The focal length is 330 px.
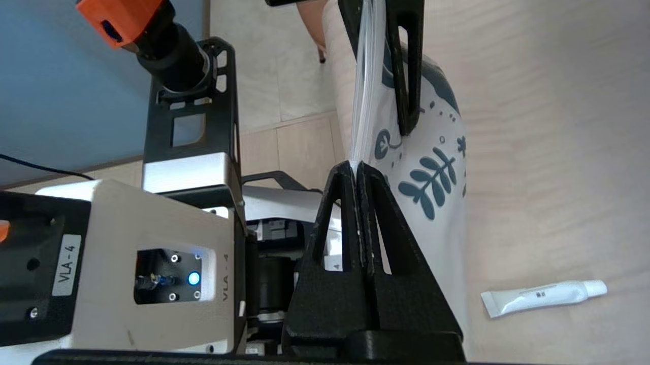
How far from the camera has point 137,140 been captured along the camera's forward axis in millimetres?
1233

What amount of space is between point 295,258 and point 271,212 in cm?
15.4

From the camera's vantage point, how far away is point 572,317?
209 millimetres

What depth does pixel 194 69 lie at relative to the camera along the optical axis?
518 millimetres

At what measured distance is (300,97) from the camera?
1301 millimetres

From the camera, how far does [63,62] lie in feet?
2.715

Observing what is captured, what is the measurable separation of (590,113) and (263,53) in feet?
4.541

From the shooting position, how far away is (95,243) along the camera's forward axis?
23.9 centimetres

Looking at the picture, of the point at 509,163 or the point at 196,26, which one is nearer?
the point at 509,163

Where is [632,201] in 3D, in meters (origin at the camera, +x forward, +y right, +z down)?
(0.225, 0.213, 0.012)

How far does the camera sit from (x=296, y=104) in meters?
1.291

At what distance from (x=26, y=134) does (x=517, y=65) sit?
1423 mm

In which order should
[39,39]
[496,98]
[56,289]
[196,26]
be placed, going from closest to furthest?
1. [56,289]
2. [496,98]
3. [39,39]
4. [196,26]

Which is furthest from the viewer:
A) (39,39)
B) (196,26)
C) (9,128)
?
(196,26)

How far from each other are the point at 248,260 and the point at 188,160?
189 millimetres

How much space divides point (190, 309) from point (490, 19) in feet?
1.391

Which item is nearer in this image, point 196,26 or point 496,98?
point 496,98

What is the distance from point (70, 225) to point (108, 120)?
105.2 cm

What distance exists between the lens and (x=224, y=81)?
56.8cm

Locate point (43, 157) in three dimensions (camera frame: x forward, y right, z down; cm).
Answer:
(123.0, -108.6, -10.2)

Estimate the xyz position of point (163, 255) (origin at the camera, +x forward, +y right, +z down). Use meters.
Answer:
(0.490, -0.249, 0.109)

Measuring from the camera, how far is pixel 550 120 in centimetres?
25.8

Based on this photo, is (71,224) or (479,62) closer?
(71,224)
